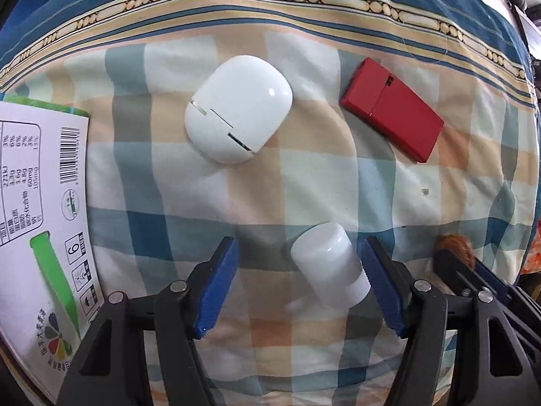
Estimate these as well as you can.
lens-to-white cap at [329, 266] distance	112 millimeters
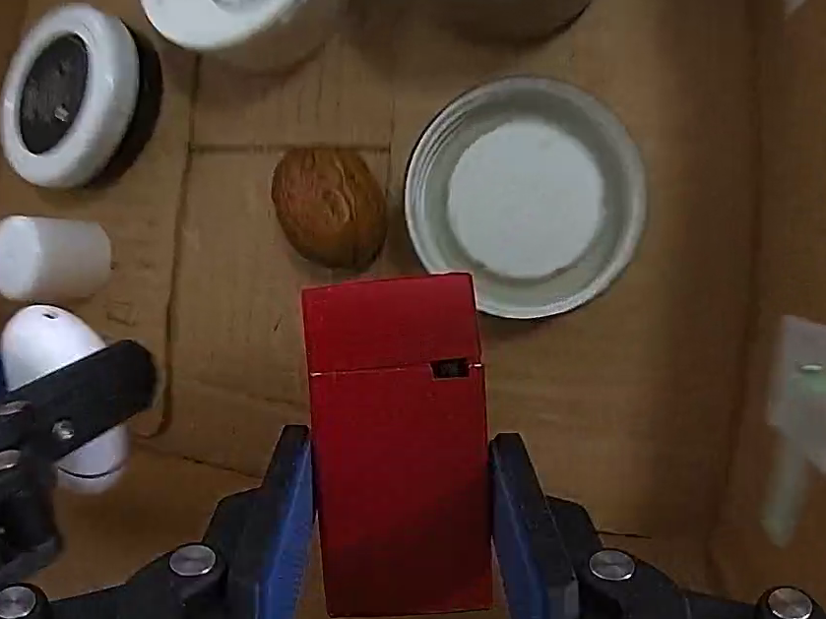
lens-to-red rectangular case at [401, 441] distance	114 millimeters
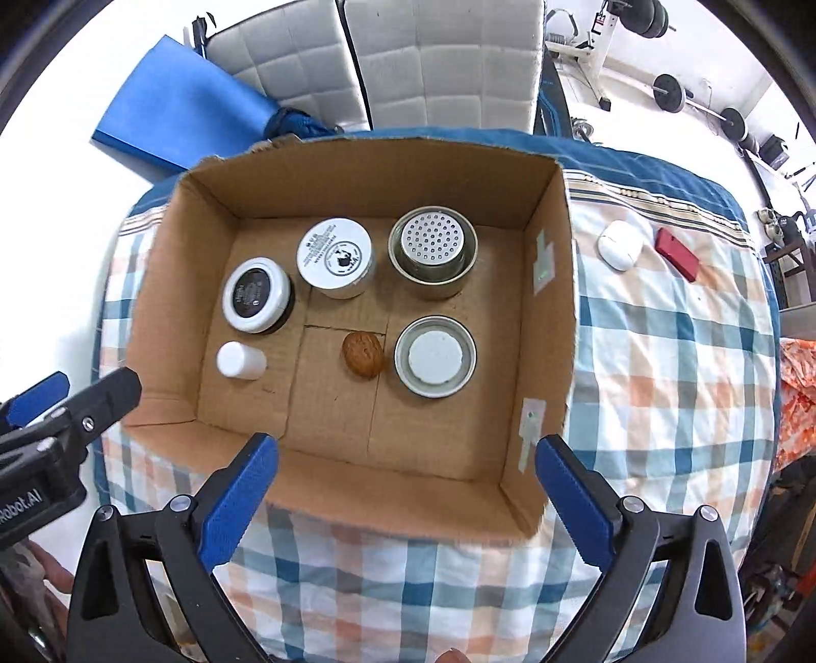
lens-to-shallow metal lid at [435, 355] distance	245 millimeters
